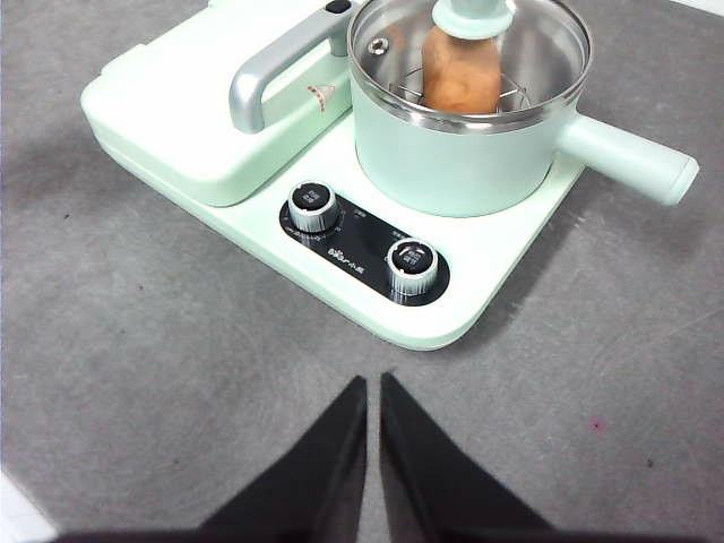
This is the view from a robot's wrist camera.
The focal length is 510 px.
Which is the far one, the point at column 151, row 405 or the point at column 610, row 207?
Answer: point at column 610, row 207
How far into the scene is the point at column 423, row 506, counting from the camera? Answer in cm. Roughly is fine.
Answer: 7
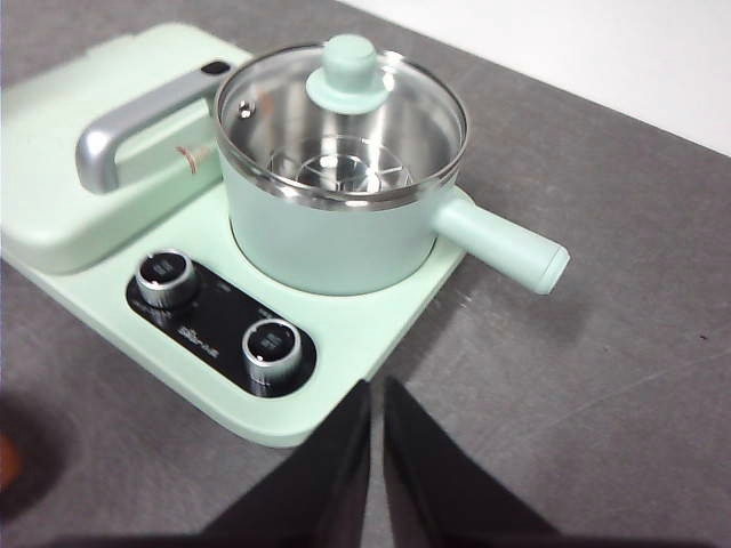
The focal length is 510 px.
Which is the far one, the lid @ column 343, row 110 or the point at column 505, row 493?
Answer: lid @ column 343, row 110
How far into the scene is the point at column 540, row 226, counting from the camera? Answer in cm. Roughly is fine.
Answer: 49
